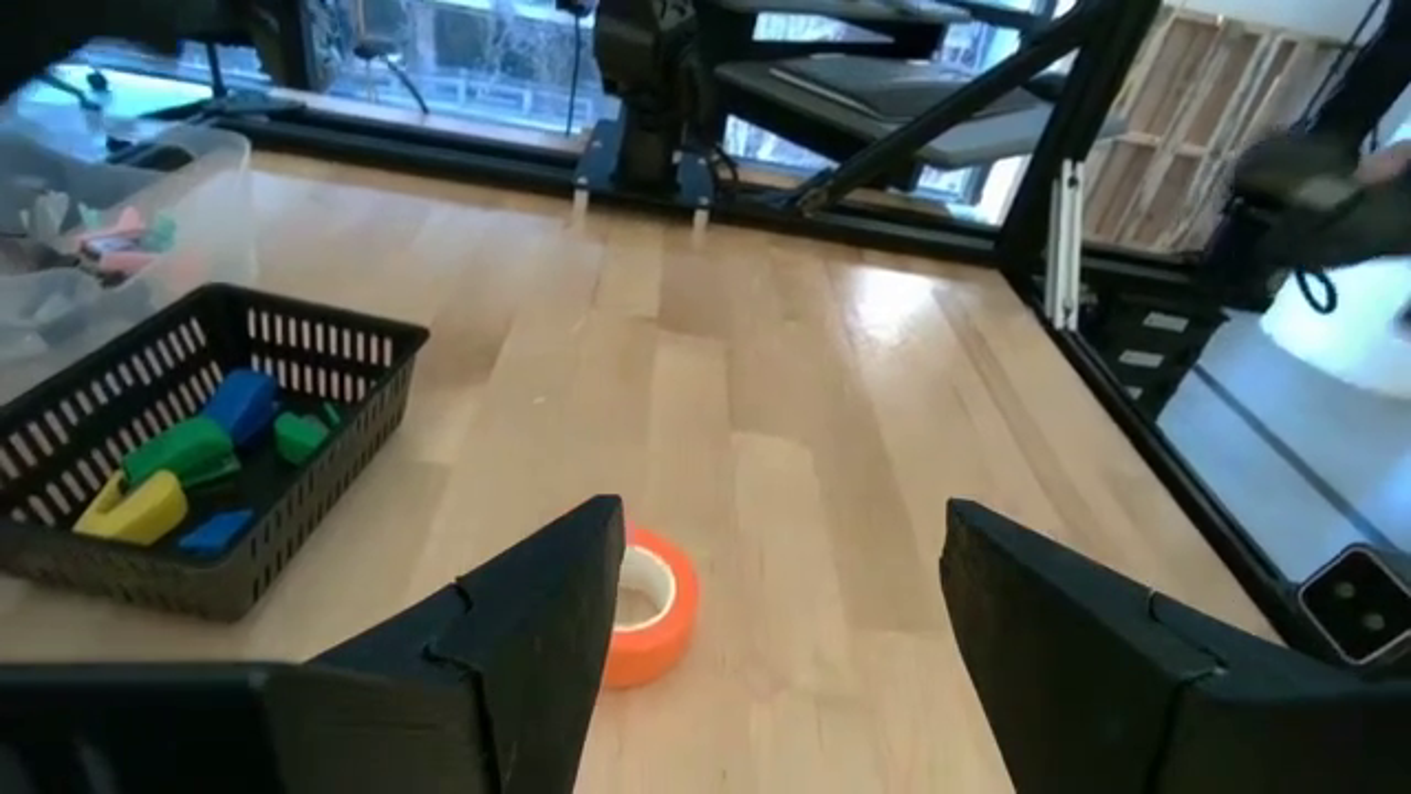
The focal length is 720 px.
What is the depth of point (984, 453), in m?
0.446
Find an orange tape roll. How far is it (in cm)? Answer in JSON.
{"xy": [649, 642], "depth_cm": 26.9}
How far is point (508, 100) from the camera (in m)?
3.088
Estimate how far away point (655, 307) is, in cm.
51.8
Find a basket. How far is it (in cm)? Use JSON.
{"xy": [336, 353], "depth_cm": 35.3}
